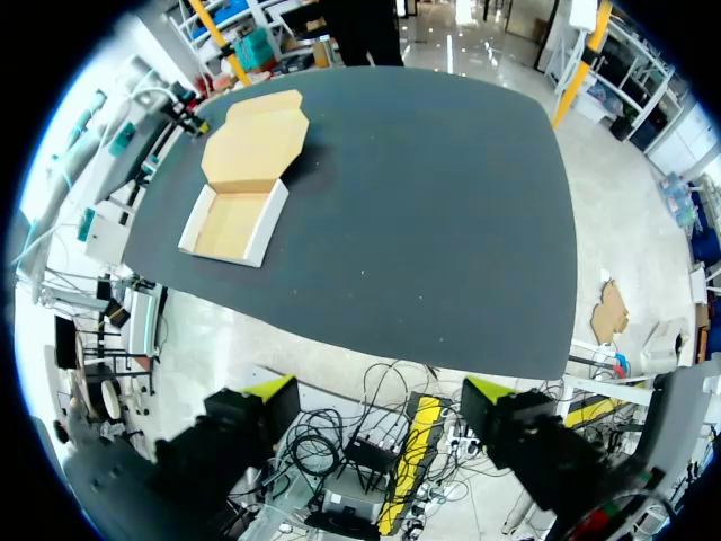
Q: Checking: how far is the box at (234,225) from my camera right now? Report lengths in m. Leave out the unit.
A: 0.365
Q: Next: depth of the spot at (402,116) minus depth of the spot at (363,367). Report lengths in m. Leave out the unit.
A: -0.631
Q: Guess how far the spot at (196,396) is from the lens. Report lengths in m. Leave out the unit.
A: 1.088
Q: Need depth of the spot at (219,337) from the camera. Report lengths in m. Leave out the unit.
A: 1.136
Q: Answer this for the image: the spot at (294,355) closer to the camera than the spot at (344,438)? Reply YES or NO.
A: NO
